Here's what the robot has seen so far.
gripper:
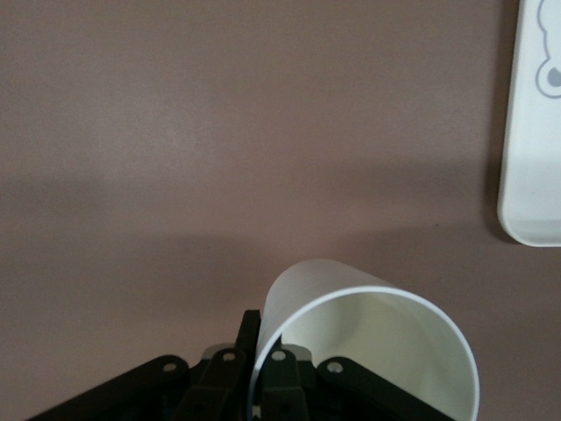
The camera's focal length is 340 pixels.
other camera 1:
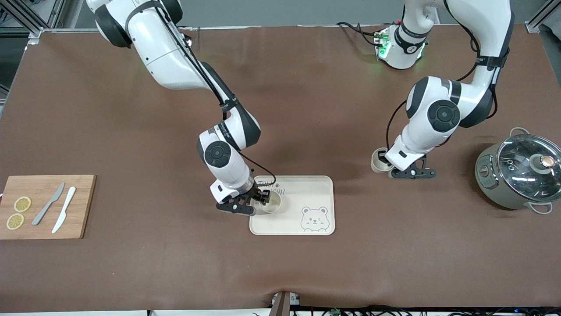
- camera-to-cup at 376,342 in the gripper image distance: 0.173 m.
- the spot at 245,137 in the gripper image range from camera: 0.276 m.
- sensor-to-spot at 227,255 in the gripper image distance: 0.294 m.
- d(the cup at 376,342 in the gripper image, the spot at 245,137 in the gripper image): 0.182 m.
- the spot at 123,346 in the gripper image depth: 0.311 m.
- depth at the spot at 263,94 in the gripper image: 0.270 m.
